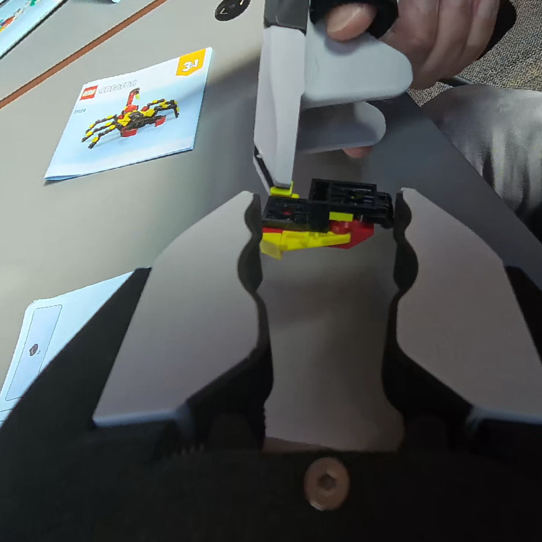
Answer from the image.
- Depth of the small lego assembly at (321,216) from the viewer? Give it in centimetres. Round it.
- About 13 cm.
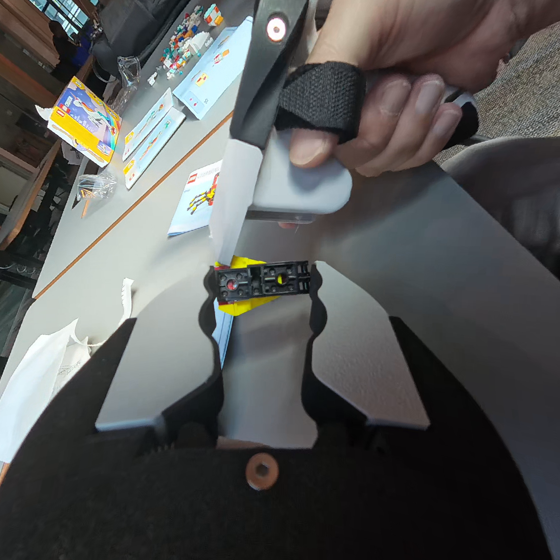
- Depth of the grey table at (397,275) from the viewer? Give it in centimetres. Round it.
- About 17 cm.
